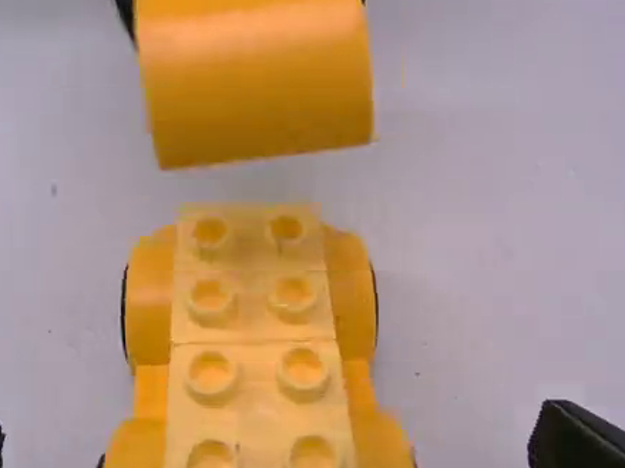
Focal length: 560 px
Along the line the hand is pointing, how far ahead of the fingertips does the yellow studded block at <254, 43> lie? 0.009 m
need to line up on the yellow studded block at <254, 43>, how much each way Left by 0.002 m, then up by 0.063 m
